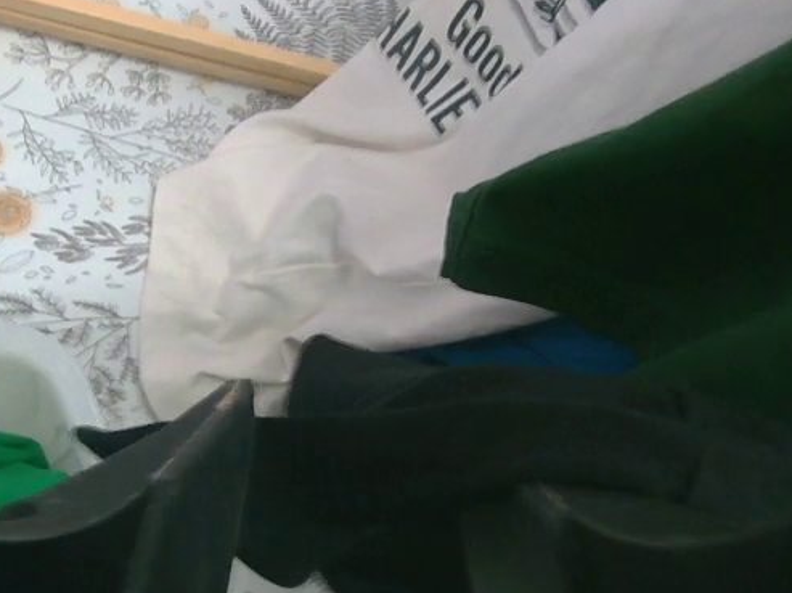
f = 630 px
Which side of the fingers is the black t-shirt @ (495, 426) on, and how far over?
It's 2.7 cm right.
